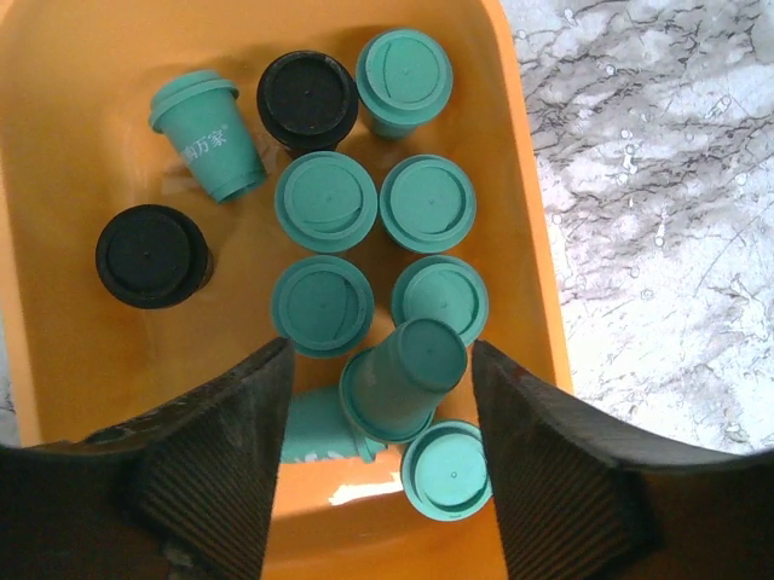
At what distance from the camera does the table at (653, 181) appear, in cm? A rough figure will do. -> 23 cm
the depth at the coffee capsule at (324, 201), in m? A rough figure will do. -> 0.16 m
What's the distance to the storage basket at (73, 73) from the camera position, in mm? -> 166 mm
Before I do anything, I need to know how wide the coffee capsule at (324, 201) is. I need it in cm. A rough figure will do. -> 4 cm
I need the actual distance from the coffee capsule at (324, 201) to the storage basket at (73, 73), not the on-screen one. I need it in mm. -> 101 mm
